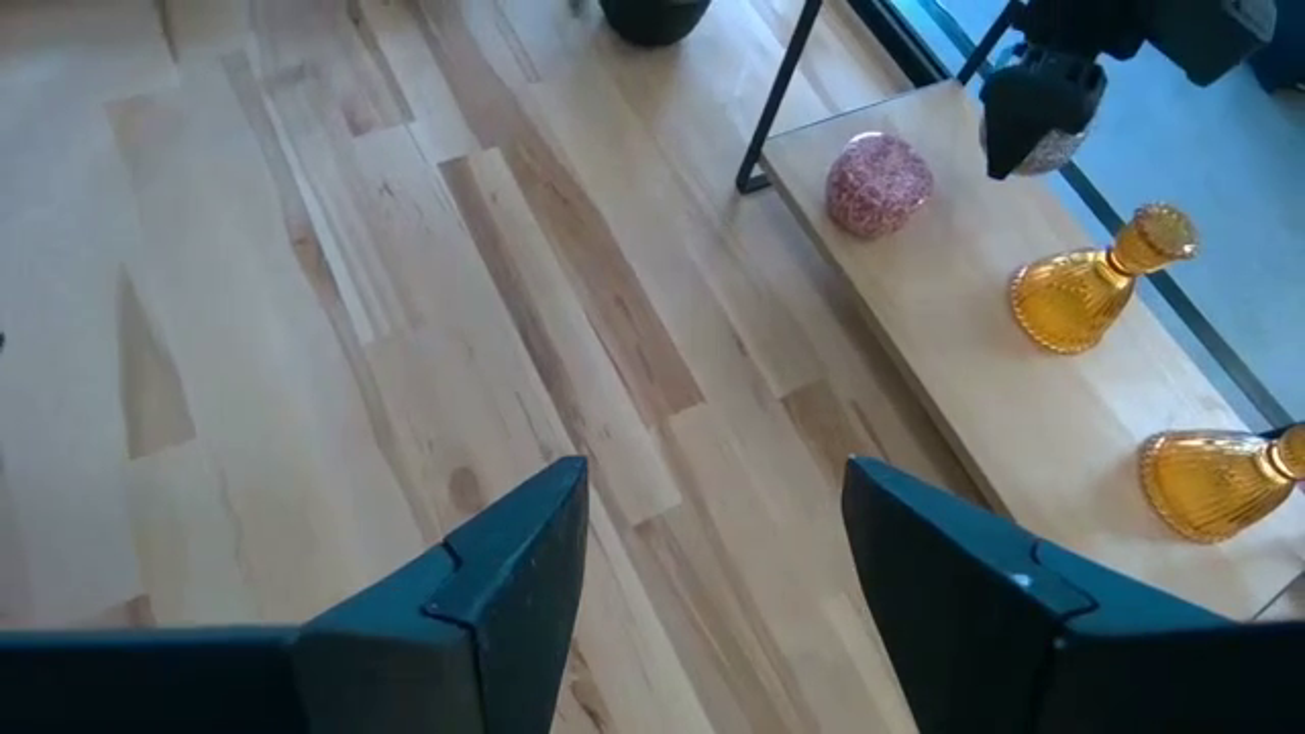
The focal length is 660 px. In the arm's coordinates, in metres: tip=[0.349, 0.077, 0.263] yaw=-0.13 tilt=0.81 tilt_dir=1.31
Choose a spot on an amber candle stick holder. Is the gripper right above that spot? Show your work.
Amber candle stick holder: at (1071, 288)
Going straight down, the gripper lands at: (613, 618)
Error right in the image: about 0.284 m
Error up in the image: about 0.197 m
Image right, in the arm's axes = (cos(yaw), sin(yaw)) = (cos(-0.13), sin(-0.13)) = (0.992, -0.130)
Image up, in the arm's axes = (-sin(yaw), cos(yaw)) = (0.130, 0.992)
Move = error right * image right + error up * image up = 0.284 * (0.992, -0.130) + 0.197 * (0.130, 0.992) = (0.307, 0.159) m
Goal = tip + move = (0.349, 0.077) + (0.307, 0.159) = (0.656, 0.236) m
Distance to move = sqrt(0.307^2 + 0.159^2) = 0.346 m
Lined up (within 0.02 m)? 0.346 >= 0.02, so no
